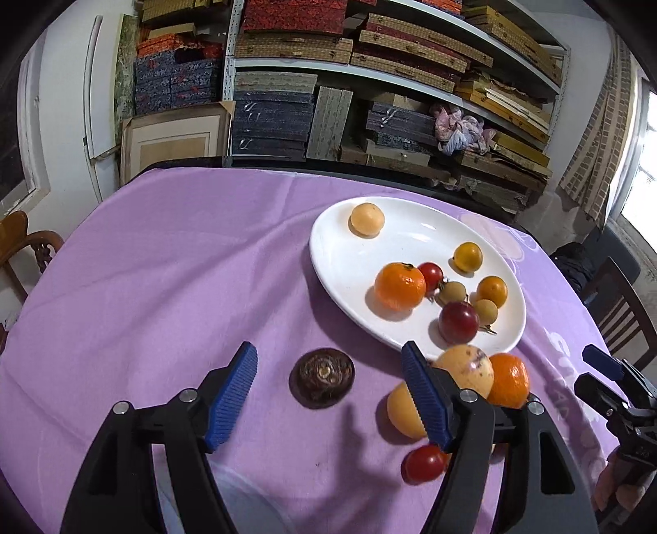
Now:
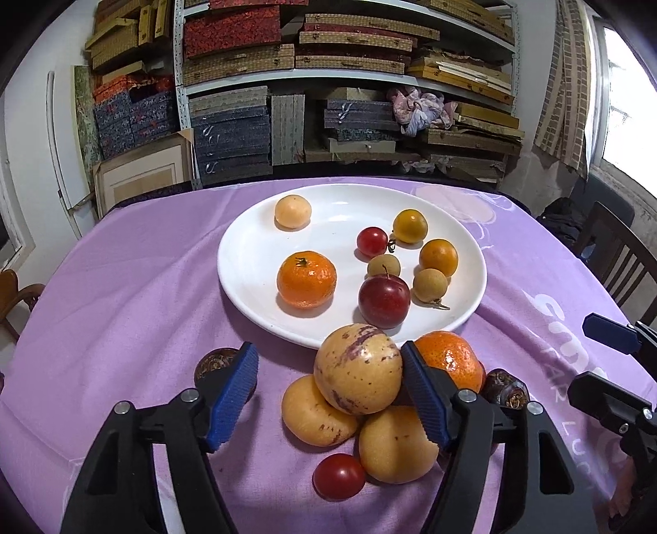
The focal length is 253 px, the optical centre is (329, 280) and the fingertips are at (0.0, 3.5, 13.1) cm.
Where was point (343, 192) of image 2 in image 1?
[411, 211]
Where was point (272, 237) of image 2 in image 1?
[350, 241]
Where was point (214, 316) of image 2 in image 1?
[303, 312]
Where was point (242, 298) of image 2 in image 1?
[343, 298]
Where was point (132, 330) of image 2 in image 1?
[196, 312]
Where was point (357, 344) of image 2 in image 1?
[476, 361]
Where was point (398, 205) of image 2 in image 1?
[455, 232]
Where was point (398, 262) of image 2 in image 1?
[464, 290]
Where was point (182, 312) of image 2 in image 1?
[263, 303]
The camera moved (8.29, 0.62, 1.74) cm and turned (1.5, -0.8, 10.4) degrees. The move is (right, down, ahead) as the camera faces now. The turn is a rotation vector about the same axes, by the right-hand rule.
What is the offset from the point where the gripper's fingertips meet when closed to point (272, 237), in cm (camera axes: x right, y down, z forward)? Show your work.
Same point in image 1: (350, 241)
Lens distortion: small
Corrected for the turn = (350, 241) rotated by (-1.5, 0.8, -10.4) degrees = (347, 244)
Disparity in x = 347 - 272 = 75 px
Pixels from centre = 347 - 329 = 18 px
Depth = (focal length * move right - pixels from centre * move ahead) / disparity = (253 * 8.29 - 18 * 1.74) / 75 = (2097.37 - 31.32) / 75 = 2066.05 / 75 = 27.5 cm
Right of the camera: about -6.4 cm
Down from the camera: about -4.8 cm
Offset = (right, down, depth) - fingertips = (-6.4, -4.8, 27.5) - (0.0, 3.5, 13.1) = (-6.4, -8.3, 14.4) cm
Would the fingertips close on that exact spot? no
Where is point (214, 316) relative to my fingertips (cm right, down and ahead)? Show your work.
Same point in image 1: (303, 312)
Lens distortion: too large to triangulate
Depth: about 19.5 cm
Right of the camera: about -9.6 cm
Down from the camera: about 3.0 cm
Offset = (right, down, depth) - fingertips = (-9.6, 3.0, 19.5) - (0.0, 3.5, 13.1) = (-9.6, -0.5, 6.4) cm
Would the fingertips close on that exact spot? no
